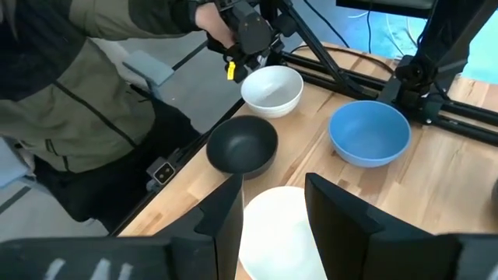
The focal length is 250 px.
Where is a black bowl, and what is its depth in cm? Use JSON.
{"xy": [243, 142], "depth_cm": 57.8}
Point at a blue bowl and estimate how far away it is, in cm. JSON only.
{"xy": [369, 127], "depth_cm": 55.6}
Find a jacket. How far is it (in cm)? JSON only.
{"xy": [75, 115], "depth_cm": 73.4}
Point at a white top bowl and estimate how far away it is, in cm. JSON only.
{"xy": [274, 84], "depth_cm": 66.6}
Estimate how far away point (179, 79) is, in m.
2.202
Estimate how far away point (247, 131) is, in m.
0.576
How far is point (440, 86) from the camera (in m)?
0.564
